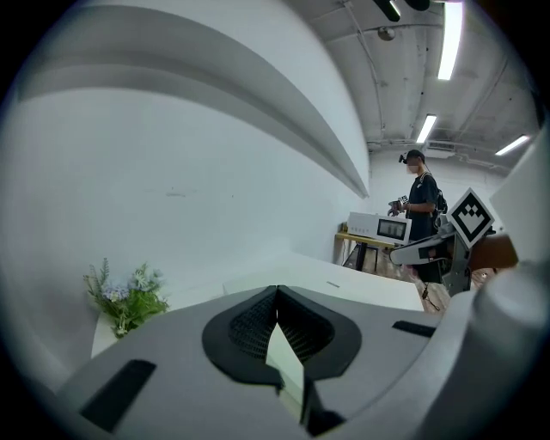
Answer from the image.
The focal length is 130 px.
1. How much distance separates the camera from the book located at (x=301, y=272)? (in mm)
I'd say 476 millimetres.
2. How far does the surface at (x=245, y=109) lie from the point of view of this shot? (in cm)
Roughly 39.9 centimetres.
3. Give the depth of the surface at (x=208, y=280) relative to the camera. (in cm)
37.5 centimetres, roughly.
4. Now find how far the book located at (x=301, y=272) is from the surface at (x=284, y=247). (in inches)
Roughly 8.2 inches.
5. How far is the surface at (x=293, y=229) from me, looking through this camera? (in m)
Approximately 0.715 metres.
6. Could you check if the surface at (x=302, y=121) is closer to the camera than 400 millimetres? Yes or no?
No
